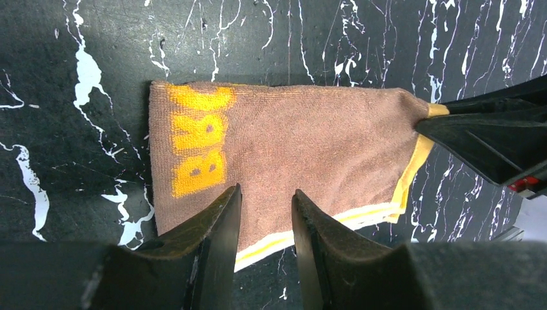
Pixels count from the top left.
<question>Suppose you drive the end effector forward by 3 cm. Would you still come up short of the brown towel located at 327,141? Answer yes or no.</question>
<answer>yes</answer>
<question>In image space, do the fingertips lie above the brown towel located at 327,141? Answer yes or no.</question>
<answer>no</answer>
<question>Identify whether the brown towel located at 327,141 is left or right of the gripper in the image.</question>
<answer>right</answer>
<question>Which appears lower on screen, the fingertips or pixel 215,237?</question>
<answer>pixel 215,237</answer>
